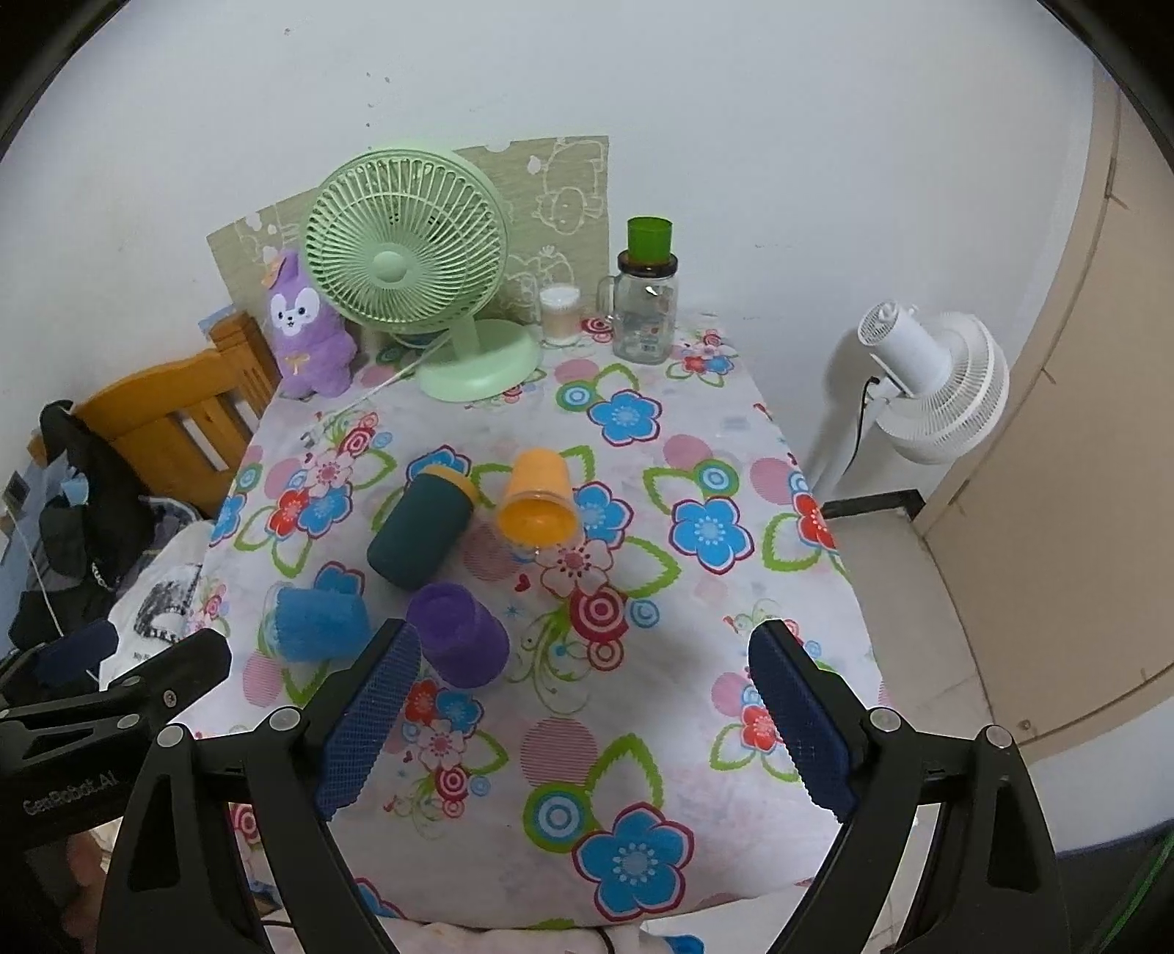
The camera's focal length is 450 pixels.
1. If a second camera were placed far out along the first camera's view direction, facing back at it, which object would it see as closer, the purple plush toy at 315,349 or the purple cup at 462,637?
the purple plush toy
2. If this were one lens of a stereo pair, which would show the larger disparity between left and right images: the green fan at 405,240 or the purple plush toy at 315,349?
the green fan
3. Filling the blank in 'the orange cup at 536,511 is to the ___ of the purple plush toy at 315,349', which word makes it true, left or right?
right
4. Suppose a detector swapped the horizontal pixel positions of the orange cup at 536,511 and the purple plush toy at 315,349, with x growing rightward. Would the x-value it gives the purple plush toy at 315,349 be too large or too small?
too large
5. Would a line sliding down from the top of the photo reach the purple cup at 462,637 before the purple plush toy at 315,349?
no
